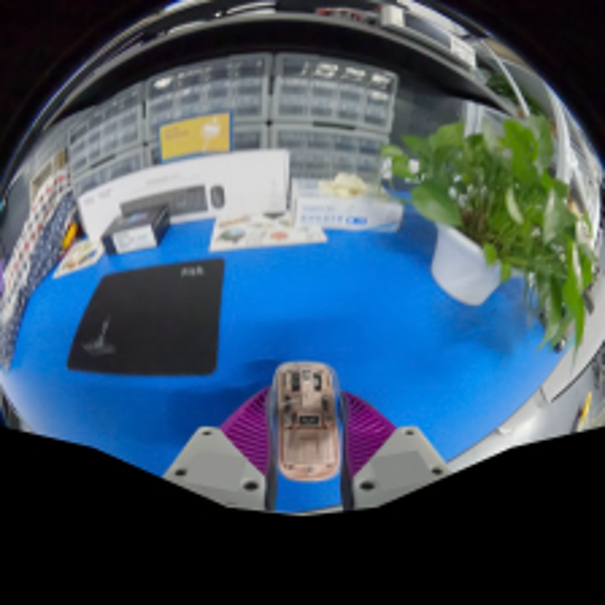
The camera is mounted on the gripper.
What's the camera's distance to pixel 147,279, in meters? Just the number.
0.324
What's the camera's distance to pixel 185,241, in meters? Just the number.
0.404
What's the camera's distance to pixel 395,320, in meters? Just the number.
0.298
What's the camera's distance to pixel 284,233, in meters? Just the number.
0.430
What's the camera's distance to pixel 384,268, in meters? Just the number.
0.376
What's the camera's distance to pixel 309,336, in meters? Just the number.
0.274
